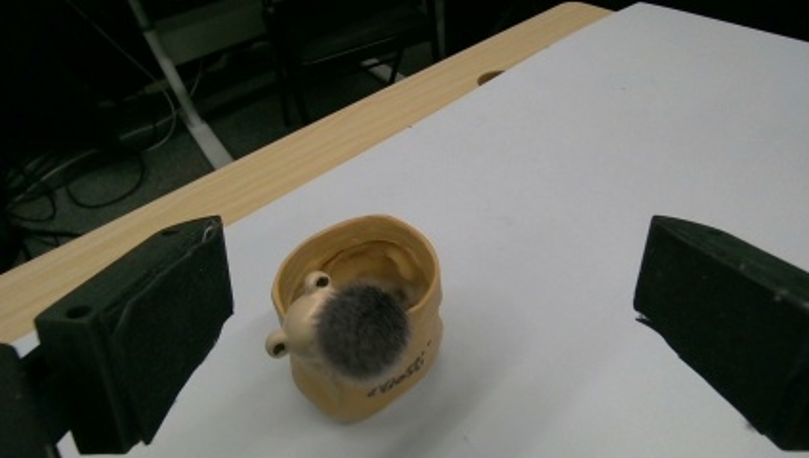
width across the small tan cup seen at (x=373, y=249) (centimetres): 9.4
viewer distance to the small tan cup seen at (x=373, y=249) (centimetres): 22.5
